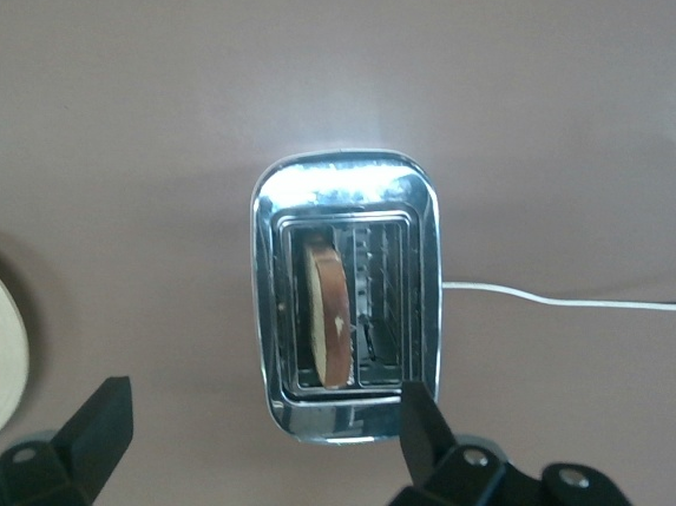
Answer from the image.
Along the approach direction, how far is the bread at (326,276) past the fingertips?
Approx. 170mm
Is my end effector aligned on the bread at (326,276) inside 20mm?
Nope
